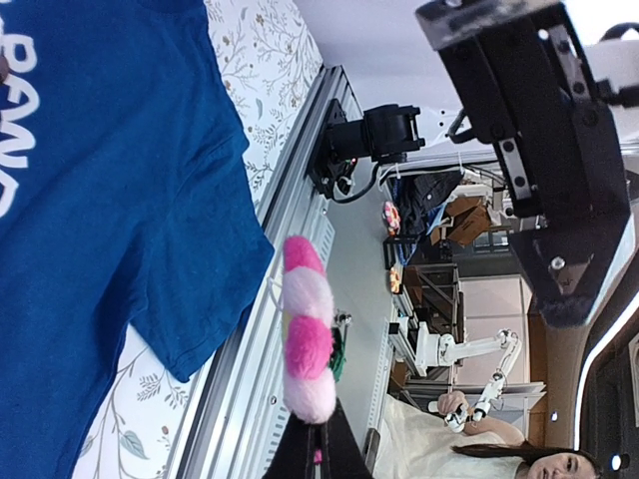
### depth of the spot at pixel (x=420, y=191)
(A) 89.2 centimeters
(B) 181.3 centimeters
A

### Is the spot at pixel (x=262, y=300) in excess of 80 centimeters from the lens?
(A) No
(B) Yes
A

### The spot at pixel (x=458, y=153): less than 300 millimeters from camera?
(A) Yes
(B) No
B

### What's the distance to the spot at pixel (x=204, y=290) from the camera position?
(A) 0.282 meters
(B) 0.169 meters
A

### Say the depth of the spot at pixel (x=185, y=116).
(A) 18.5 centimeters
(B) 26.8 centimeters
B

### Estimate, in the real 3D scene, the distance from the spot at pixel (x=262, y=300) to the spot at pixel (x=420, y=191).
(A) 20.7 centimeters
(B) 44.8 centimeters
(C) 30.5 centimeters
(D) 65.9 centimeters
D

